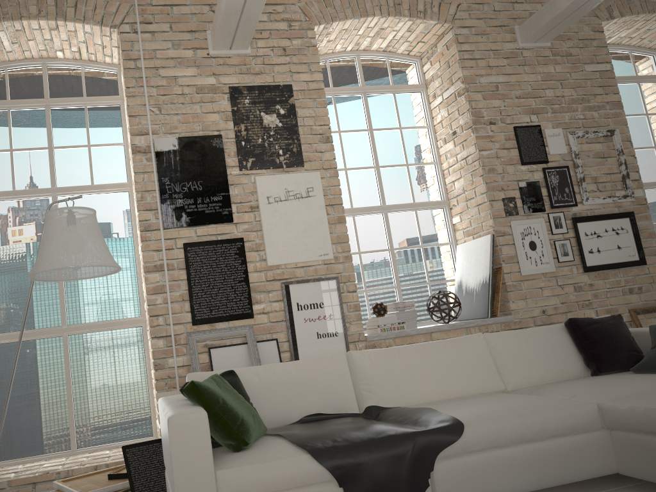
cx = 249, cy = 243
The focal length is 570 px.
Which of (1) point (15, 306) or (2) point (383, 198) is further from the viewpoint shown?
(2) point (383, 198)

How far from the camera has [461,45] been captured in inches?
221

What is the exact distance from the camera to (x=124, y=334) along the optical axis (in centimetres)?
516

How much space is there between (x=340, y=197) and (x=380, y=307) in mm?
1041

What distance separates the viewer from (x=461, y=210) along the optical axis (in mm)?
5781

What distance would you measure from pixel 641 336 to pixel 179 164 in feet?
11.7

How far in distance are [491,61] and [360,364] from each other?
3.76 meters

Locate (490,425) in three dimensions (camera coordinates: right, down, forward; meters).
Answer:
(1.14, 0.86, 2.70)

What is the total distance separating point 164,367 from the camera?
14.7 ft

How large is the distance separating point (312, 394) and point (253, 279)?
1594 millimetres

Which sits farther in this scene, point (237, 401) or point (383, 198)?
point (383, 198)

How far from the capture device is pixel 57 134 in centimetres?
538

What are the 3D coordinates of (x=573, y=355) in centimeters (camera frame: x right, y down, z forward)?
(207, 72, 366)

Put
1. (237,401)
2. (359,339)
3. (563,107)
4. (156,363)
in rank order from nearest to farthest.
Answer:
(237,401)
(156,363)
(359,339)
(563,107)

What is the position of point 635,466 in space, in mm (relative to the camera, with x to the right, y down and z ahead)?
(1794, 1038, 2651)

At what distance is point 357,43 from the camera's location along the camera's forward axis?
598 centimetres

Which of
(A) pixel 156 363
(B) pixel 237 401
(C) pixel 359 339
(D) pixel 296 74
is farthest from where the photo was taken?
(D) pixel 296 74

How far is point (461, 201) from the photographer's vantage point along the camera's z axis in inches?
227

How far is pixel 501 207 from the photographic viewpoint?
535 cm

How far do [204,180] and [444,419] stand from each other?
2819 millimetres

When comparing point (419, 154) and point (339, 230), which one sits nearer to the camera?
point (339, 230)

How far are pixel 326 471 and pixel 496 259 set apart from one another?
354 cm

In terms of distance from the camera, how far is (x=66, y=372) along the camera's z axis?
196 inches
